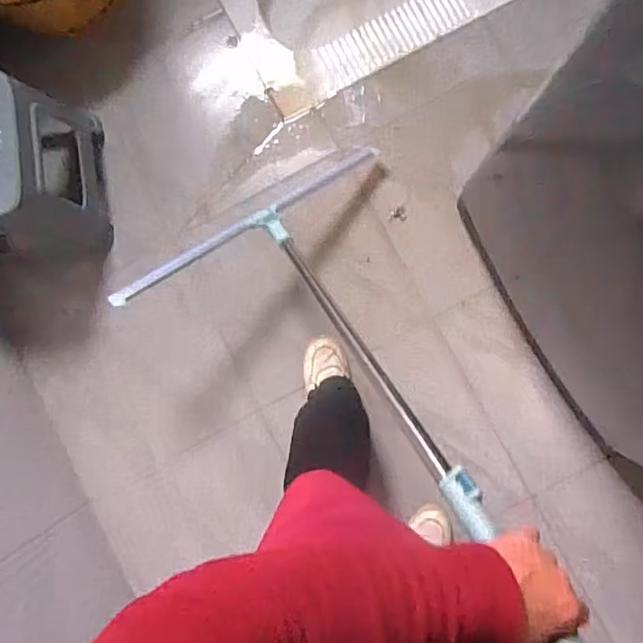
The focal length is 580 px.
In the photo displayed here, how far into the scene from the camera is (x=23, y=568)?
0.982m

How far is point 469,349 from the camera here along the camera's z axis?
1.217 meters

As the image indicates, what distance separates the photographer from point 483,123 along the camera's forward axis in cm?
115.3

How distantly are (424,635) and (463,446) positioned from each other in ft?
2.713

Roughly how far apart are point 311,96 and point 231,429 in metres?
0.742

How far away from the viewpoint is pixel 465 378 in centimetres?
120.7

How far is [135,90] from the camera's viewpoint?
128.9 cm

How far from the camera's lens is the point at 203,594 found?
0.299 metres

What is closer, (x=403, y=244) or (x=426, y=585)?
(x=426, y=585)

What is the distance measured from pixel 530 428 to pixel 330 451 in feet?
1.407

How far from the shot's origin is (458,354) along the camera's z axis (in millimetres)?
1220

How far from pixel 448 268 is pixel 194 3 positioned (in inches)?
33.56

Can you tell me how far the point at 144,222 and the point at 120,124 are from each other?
0.241 metres

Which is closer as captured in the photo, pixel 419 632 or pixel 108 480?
pixel 419 632

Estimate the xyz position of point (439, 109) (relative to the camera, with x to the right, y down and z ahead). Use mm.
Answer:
(251, -448, 1183)

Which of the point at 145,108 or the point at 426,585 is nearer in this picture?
the point at 426,585

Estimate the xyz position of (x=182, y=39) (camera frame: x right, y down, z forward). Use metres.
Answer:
(-0.320, -0.653, 1.293)

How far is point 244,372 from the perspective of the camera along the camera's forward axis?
4.075ft

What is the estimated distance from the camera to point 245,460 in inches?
48.65

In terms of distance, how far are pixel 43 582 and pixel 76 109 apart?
3.210 ft

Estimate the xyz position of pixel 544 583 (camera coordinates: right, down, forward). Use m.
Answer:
(0.171, 0.199, 0.455)
